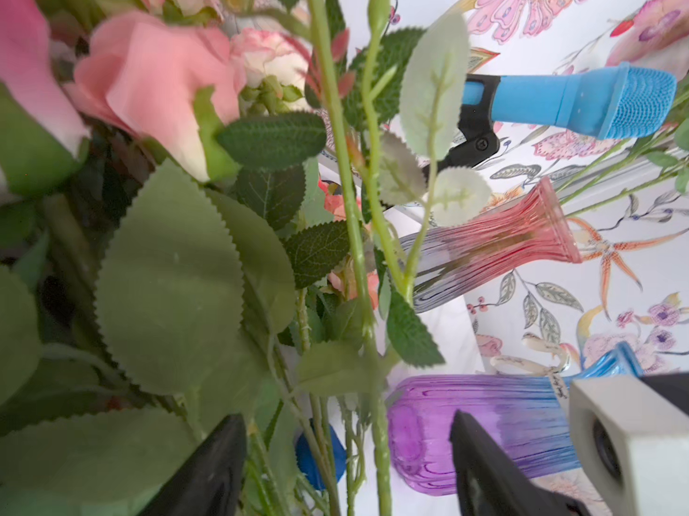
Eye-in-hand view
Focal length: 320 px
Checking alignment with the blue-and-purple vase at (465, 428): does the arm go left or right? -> Right
